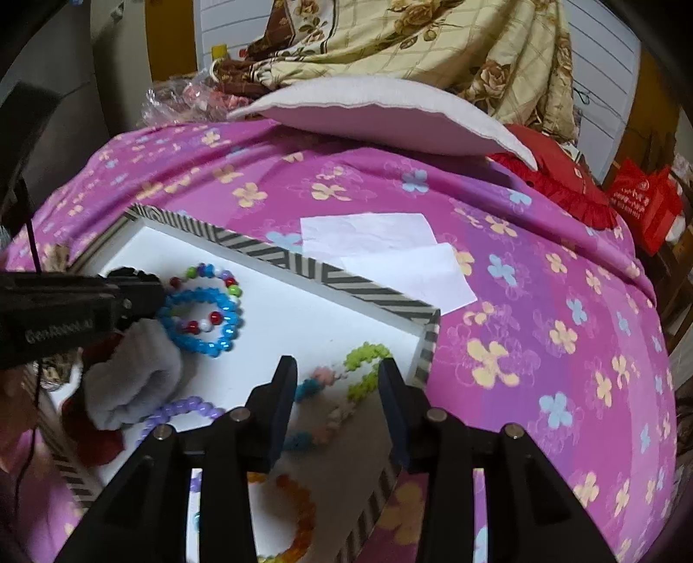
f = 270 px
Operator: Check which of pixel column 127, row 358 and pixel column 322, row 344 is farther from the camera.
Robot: Pixel column 322, row 344.
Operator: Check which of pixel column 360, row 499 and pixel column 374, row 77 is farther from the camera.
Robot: Pixel column 374, row 77.
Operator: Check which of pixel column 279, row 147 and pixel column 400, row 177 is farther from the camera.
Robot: Pixel column 279, row 147.
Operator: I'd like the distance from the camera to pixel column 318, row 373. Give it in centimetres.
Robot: 16.2 centimetres.
